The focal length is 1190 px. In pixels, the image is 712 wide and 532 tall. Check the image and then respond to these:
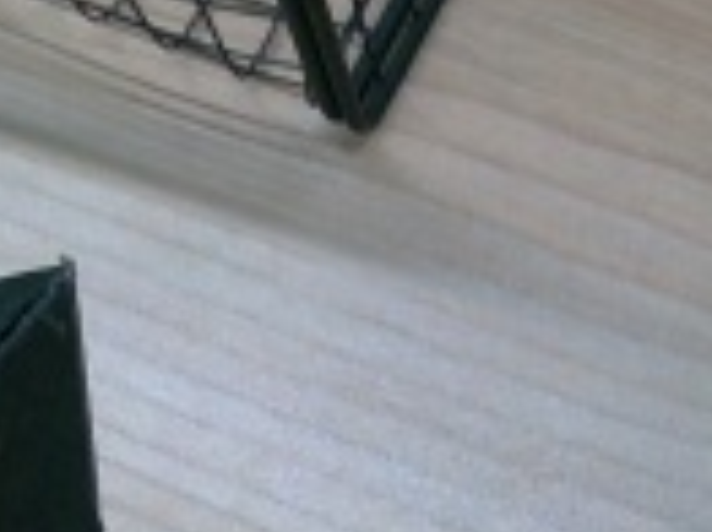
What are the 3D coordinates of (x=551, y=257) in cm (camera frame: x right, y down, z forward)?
(2.8, -0.1, 16.4)

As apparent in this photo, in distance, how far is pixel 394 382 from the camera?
16.1 centimetres

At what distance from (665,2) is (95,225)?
0.304 ft

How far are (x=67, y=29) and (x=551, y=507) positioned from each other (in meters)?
0.108

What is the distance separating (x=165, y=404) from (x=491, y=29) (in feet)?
0.244

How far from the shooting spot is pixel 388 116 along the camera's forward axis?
0.178m

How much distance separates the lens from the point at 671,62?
17.4cm

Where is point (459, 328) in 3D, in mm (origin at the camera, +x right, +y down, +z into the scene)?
(15, 9, 162)

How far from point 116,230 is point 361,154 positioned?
0.037m

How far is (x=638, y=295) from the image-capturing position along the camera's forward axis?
160mm

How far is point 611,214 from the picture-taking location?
0.542 ft

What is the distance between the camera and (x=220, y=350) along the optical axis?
0.548 feet

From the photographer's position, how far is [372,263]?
0.168 meters

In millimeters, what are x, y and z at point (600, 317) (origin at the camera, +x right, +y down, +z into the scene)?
(34, 7, 159)

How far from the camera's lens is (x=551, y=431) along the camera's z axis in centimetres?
15.4

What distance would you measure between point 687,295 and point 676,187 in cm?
1.7

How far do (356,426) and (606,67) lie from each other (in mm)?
66

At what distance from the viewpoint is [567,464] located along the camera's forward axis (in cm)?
15.2
